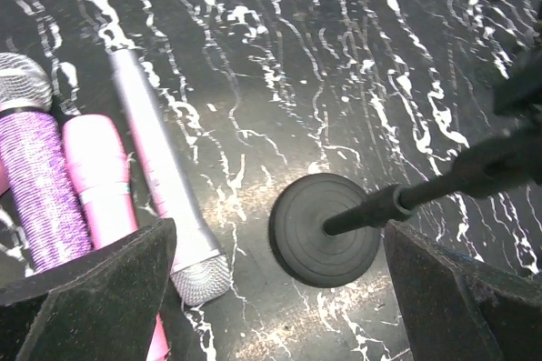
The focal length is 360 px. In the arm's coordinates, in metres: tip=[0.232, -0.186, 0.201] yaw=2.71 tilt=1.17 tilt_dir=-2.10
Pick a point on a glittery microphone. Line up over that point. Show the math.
Glittery microphone: pixel (36, 174)
Going straight down, the gripper lands at: (233, 260)
Offset right in the picture ≈ -0.155 m
Offset up in the picture ≈ 0.057 m
Picture right, in the arm's axes = (cos(yaw), sin(yaw)) = (cos(2.71), sin(2.71)) = (-0.908, 0.418)
Picture up, in the arm's axes = (-sin(yaw), cos(yaw)) = (-0.418, -0.908)
Move = offset right · picture right + offset up · picture up = -0.155 · (-0.908, 0.418) + 0.057 · (-0.418, -0.908) = (0.117, -0.117) m
Target = tip + move = (0.232, -0.186) + (0.117, -0.117) = (0.349, -0.303) m
Length of the move = √(0.117² + (-0.117)²) = 0.165 m
Already lined up (within 0.02 m)? 0.165 ≥ 0.02, so no
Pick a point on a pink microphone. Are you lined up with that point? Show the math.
Pink microphone: pixel (101, 184)
Going straight down, the gripper lands at: (233, 260)
Offset right in the picture ≈ -0.109 m
Offset up in the picture ≈ 0.052 m
Picture right, in the arm's axes = (cos(yaw), sin(yaw)) = (cos(2.71), sin(2.71)) = (-0.908, 0.418)
Picture up, in the arm's axes = (-sin(yaw), cos(yaw)) = (-0.418, -0.908)
Move = offset right · picture right + offset up · picture up = -0.109 · (-0.908, 0.418) + 0.052 · (-0.418, -0.908) = (0.077, -0.093) m
Target = tip + move = (0.232, -0.186) + (0.077, -0.093) = (0.309, -0.279) m
Length of the move = √(0.077² + (-0.093)²) = 0.121 m
Lined up (within 0.02 m)? 0.121 ≥ 0.02, so no
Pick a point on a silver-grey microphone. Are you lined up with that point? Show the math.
Silver-grey microphone: pixel (159, 184)
Going straight down, the gripper lands at: (233, 260)
Offset right in the picture ≈ -0.066 m
Offset up in the picture ≈ 0.058 m
Picture right, in the arm's axes = (cos(yaw), sin(yaw)) = (cos(2.71), sin(2.71)) = (-0.908, 0.418)
Picture up, in the arm's axes = (-sin(yaw), cos(yaw)) = (-0.418, -0.908)
Move = offset right · picture right + offset up · picture up = -0.066 · (-0.908, 0.418) + 0.058 · (-0.418, -0.908) = (0.036, -0.080) m
Target = tip + move = (0.232, -0.186) + (0.036, -0.080) = (0.268, -0.266) m
Length of the move = √(0.036² + (-0.080)²) = 0.088 m
Lined up (within 0.02 m)? 0.088 ≥ 0.02, so no
